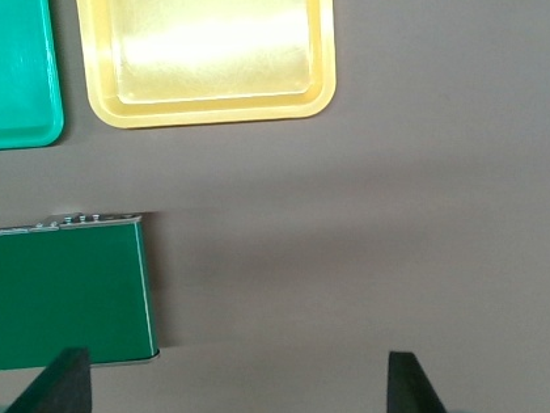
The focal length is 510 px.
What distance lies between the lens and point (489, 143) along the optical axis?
57.6 cm

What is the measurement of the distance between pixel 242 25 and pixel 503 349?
1.631ft

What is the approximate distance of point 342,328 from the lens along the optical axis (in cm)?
62.1

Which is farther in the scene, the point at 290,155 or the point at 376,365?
the point at 376,365

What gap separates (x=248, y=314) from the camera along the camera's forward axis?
24.24 inches

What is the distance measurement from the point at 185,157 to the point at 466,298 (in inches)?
14.74

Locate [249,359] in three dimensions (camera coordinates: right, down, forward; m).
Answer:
(-0.031, 0.186, 0.629)

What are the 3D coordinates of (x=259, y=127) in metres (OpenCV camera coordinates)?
(-0.017, -0.089, 0.569)

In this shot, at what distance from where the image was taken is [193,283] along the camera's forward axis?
606mm

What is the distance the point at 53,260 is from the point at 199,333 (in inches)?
7.60

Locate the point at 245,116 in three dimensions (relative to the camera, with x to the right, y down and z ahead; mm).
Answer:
(-32, -98, 542)

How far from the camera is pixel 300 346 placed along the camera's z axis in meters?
0.626

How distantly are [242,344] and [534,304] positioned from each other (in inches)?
14.10

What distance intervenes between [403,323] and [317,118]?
10.57 inches

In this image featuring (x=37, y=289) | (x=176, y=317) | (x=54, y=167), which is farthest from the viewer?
(x=176, y=317)

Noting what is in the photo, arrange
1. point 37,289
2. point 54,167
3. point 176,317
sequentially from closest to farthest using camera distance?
1. point 37,289
2. point 54,167
3. point 176,317

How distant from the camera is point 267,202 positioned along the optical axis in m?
0.587

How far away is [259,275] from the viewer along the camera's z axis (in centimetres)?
60.6

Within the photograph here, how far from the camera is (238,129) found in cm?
56.9

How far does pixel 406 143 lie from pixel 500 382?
1.068 ft

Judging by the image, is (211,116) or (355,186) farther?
(355,186)

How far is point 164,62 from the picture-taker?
21.72 inches

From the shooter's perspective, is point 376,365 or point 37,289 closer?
point 37,289
